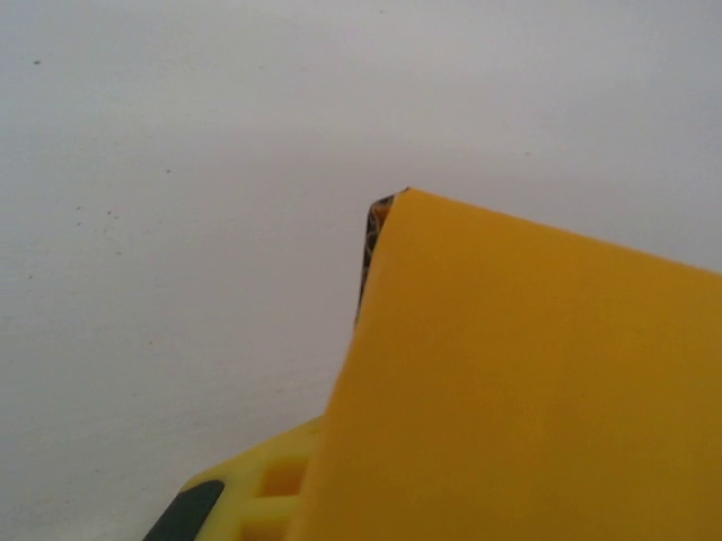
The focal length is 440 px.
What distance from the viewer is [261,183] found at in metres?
0.183

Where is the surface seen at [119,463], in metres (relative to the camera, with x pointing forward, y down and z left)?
(0.135, 0.060, 0.074)

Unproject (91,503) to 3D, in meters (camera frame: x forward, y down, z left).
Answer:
(0.130, 0.069, 0.079)

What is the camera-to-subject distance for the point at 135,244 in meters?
0.159

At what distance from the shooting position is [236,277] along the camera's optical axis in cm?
16.6

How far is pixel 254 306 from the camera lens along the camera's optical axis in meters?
0.165

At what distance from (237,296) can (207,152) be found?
63 mm

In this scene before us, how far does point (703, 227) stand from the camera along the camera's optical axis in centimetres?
26.3

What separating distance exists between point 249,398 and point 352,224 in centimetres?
8.2

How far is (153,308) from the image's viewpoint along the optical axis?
0.505ft

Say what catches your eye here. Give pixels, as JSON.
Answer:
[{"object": "box", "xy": [542, 384]}]

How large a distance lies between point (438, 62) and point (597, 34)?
141 millimetres

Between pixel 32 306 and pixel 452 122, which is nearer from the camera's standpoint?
pixel 32 306

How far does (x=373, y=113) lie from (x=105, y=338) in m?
0.151

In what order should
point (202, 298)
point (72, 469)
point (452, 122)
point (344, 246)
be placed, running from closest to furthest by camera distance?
point (72, 469) → point (202, 298) → point (344, 246) → point (452, 122)

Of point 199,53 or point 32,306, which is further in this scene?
point 199,53

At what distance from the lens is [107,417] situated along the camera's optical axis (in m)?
0.139

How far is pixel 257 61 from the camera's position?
20.3cm
